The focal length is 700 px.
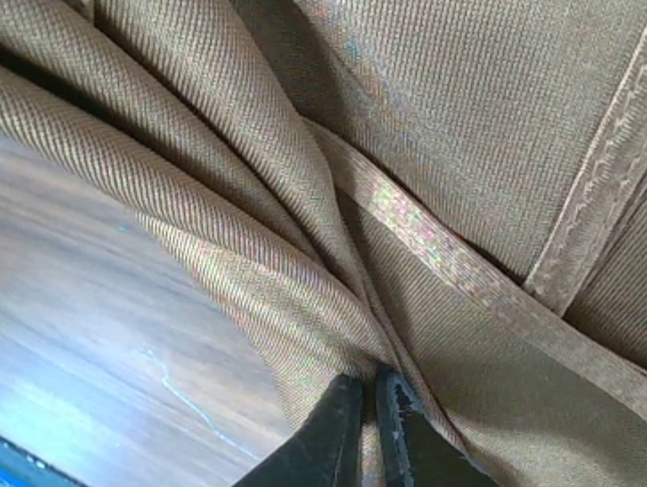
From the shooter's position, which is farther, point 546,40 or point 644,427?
point 644,427

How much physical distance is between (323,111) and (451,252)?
0.100 feet

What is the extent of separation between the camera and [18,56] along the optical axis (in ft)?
0.35

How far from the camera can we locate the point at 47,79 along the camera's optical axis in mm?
109

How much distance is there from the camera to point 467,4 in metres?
0.09

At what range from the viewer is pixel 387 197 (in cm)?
11.4

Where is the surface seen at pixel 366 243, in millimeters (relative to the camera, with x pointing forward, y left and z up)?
(125, -8, 0)

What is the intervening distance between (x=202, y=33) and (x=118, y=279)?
10.3cm

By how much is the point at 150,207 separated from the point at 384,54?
0.141 feet

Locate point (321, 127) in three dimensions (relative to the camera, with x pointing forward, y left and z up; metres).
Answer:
(0.113, 0.000, 0.018)

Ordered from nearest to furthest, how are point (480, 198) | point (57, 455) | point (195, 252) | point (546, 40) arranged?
point (546, 40) < point (480, 198) < point (195, 252) < point (57, 455)

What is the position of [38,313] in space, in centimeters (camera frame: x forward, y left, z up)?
(23.6, 9.3, -2.3)

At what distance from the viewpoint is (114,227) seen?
0.17m

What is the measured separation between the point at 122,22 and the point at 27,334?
0.590 ft

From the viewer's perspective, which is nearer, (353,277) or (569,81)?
(569,81)

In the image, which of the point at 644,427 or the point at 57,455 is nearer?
the point at 644,427

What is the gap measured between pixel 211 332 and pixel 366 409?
60mm

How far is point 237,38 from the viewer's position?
10.3 cm

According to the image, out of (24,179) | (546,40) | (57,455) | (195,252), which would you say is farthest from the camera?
(57,455)

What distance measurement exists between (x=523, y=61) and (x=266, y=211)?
0.159 feet

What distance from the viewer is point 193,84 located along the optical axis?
0.11 m

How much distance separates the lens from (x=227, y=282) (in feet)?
0.44

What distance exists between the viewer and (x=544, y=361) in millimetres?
119
